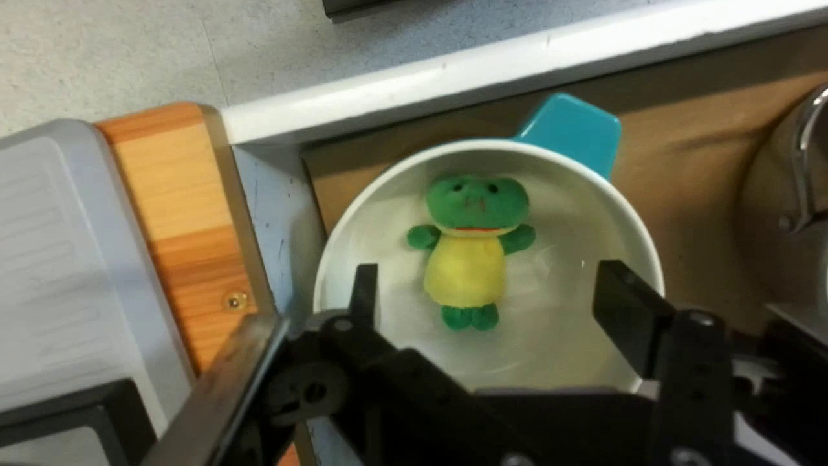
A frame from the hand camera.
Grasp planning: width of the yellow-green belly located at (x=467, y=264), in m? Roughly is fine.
0.03 metres.
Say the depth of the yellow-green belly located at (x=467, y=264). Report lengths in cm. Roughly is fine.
19 centimetres.
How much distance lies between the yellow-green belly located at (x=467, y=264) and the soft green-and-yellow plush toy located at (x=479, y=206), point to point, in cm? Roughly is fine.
3 centimetres.
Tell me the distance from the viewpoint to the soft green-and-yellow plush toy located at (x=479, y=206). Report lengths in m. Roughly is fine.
0.18 metres.
